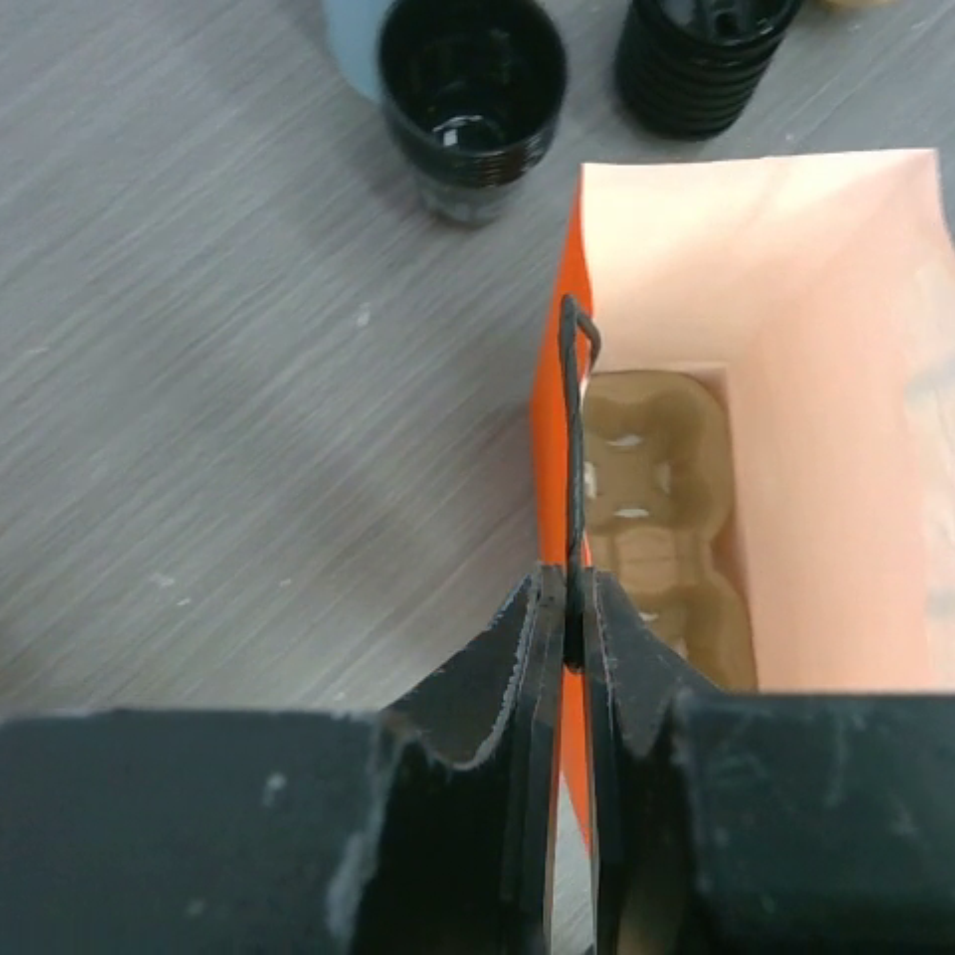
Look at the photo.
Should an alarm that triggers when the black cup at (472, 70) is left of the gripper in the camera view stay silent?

No

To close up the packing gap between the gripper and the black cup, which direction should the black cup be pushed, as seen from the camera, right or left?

Right

